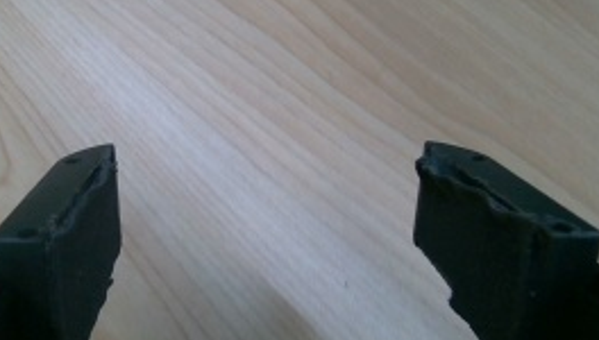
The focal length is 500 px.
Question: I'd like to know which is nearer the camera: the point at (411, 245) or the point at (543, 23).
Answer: The point at (411, 245)

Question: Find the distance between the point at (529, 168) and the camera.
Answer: Approximately 0.185 m

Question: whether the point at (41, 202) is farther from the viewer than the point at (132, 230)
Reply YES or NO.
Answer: NO

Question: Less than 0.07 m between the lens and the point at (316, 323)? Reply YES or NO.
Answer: NO

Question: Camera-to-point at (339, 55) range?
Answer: Approximately 0.184 m

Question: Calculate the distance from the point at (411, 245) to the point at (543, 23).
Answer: Approximately 0.138 m

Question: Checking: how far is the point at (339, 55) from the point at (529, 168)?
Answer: Approximately 0.077 m

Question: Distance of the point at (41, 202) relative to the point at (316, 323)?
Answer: Approximately 0.084 m

